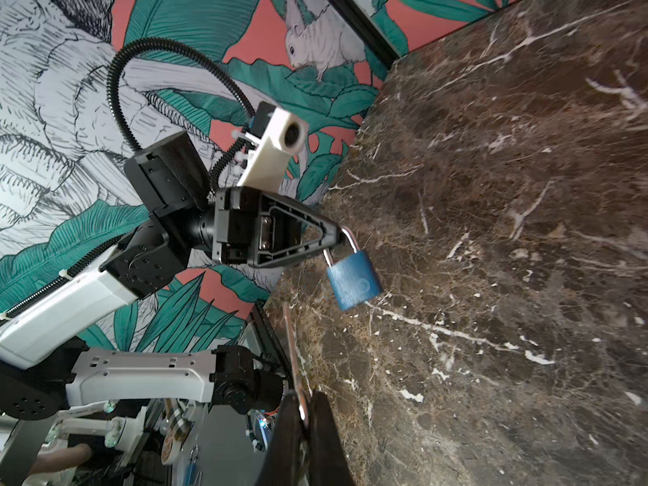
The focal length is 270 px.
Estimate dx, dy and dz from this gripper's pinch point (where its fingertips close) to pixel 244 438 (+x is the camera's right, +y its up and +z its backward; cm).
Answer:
(-15.9, -33.0, -45.4)

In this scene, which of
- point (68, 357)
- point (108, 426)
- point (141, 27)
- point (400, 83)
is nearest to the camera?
point (68, 357)

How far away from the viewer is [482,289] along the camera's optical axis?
1.070 feet

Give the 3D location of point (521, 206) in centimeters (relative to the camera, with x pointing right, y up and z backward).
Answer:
(22.4, 3.8, -33.6)

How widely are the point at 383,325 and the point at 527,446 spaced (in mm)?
195

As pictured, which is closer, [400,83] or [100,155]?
[100,155]

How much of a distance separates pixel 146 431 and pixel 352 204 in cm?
122.2

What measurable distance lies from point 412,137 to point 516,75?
167mm

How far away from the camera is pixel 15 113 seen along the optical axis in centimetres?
46.7

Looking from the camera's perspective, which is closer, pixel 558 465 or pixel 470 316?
pixel 558 465

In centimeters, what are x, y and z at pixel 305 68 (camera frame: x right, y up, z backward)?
(-5.0, 40.8, -69.5)

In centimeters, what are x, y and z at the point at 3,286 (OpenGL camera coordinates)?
(-68.2, -8.6, -51.7)

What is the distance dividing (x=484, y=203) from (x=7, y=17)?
817 mm

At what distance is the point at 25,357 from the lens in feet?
0.955

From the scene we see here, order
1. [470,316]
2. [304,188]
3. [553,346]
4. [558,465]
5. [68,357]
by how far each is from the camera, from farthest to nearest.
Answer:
[304,188], [68,357], [470,316], [553,346], [558,465]

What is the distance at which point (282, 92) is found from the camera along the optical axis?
2.238 feet

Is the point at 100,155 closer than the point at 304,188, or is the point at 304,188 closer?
the point at 100,155

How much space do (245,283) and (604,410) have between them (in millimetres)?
699

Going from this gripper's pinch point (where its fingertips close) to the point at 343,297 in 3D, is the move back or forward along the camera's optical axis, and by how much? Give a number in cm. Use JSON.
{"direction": "forward", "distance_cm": 11.8}

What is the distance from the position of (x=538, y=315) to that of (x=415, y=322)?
13.1 cm

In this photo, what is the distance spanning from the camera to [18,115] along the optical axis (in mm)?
470

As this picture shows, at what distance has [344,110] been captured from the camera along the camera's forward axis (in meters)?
0.767

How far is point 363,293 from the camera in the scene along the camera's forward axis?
0.667ft

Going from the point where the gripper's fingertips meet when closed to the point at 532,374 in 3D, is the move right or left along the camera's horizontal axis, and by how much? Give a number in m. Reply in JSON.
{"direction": "right", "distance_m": 0.197}

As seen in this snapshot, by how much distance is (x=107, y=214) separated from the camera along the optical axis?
572 mm

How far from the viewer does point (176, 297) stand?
26.96 inches

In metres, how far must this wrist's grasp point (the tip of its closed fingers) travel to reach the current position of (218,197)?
0.189
